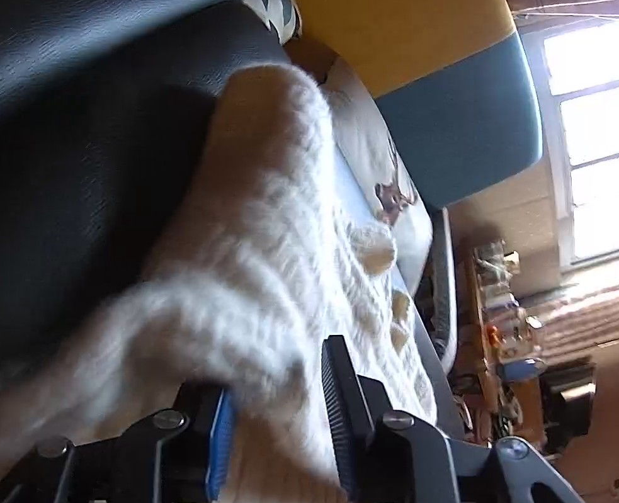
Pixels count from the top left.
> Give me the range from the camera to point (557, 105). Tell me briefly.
That's 105 cm.
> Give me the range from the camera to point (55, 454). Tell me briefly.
That's 6 cm.
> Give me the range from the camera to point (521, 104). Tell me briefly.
That's 82 cm.
